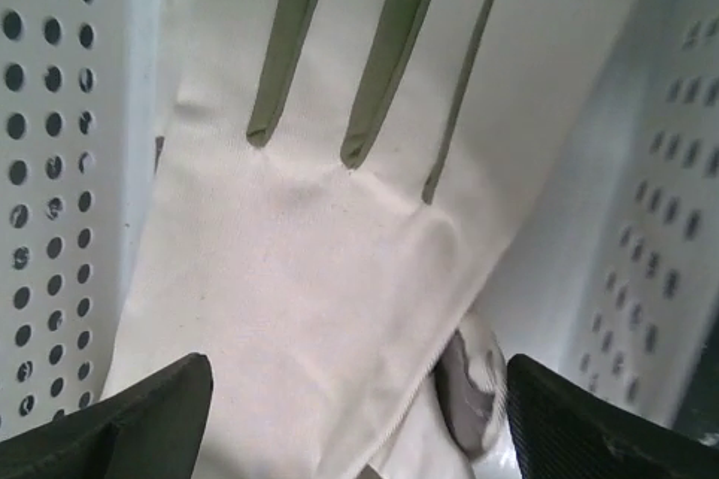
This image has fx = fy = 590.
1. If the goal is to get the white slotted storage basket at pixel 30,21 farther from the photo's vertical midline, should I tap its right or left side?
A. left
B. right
B
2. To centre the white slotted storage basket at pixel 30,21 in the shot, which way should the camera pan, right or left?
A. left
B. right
A
